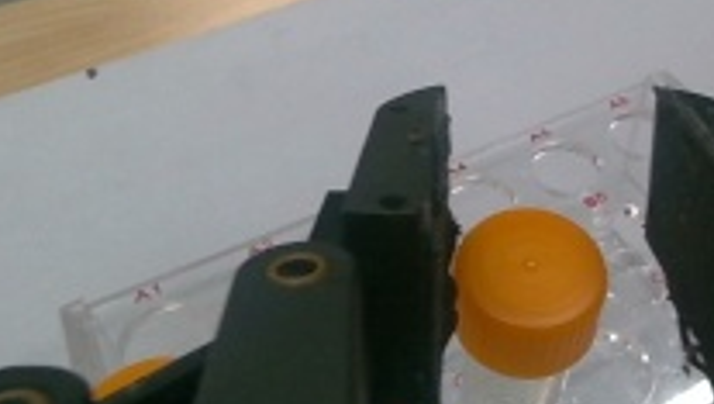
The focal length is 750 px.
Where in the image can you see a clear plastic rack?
(174, 298)

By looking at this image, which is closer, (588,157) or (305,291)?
(305,291)

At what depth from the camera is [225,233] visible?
0.266 metres

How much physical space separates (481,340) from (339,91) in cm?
23.3

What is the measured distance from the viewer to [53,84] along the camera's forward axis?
32.4 cm

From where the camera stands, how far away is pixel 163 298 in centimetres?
16.4

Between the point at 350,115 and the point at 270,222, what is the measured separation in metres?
0.058

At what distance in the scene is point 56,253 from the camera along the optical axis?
0.268 meters

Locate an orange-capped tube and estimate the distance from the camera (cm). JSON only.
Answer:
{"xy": [529, 288], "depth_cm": 8.8}

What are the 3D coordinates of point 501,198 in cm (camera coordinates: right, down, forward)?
(3.4, -0.1, 17.3)

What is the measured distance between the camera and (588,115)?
0.613 feet

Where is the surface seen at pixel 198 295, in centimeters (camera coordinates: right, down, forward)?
(-3.2, 1.9, 16.4)

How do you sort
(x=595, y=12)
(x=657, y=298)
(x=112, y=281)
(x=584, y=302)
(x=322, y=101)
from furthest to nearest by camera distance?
(x=595, y=12) → (x=322, y=101) → (x=112, y=281) → (x=657, y=298) → (x=584, y=302)

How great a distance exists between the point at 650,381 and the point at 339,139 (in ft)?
0.561

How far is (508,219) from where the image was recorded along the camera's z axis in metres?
0.087

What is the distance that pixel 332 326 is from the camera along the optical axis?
6.8 cm

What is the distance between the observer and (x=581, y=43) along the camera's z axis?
1.028 ft

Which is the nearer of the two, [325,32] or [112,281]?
[112,281]
